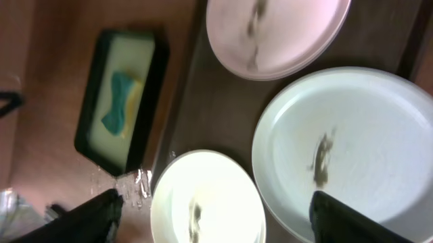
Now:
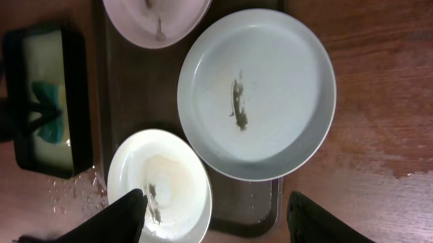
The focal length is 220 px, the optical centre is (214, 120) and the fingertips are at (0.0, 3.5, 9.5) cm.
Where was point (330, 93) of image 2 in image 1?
out of view
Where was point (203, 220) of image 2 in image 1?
out of view
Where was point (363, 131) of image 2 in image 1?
out of view
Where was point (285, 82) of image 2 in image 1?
[387, 155]
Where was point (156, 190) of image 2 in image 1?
[202, 214]
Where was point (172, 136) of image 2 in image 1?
[237, 167]
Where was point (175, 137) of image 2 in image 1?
[240, 169]
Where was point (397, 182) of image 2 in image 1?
out of view
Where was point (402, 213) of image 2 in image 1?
out of view
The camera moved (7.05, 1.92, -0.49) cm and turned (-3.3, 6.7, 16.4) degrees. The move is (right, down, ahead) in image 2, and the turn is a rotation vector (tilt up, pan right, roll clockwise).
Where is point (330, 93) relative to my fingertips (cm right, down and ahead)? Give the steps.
Match in image 1: out of view, so can't triangulate
Estimated depth ≈ 22.6 cm
Right of the camera ≈ 12.0 cm
Down from the camera ≈ -2.9 cm
From the fingertips = (right, down, depth) − fingertips = (12.0, -2.9, 22.6) − (0.0, 3.5, 9.5) = (12.0, -6.4, 13.1) cm
Between the fingers? no
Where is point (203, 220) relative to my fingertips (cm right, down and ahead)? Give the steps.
Match in image 1: out of view, so can't triangulate
Estimated depth ≈ 29.4 cm
Right of the camera = (x − centre x) × depth ÷ focal length = (203 − 214) × 29.4 ÷ 220 = -1.5 cm
Down from the camera = (y − centre y) × depth ÷ focal length = (220 − 120) × 29.4 ÷ 220 = 13.4 cm
From the fingertips = (right, down, depth) − fingertips = (-1.5, 13.4, 29.4) − (0.0, 3.5, 9.5) = (-1.5, 9.9, 19.9) cm
Between the fingers? no
